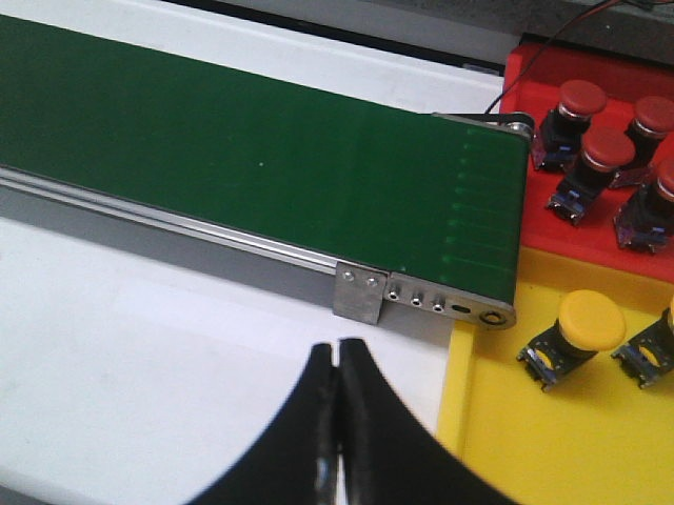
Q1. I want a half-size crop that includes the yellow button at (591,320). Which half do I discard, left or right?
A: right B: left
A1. B

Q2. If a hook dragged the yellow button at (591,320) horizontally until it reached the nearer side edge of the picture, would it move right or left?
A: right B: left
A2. A

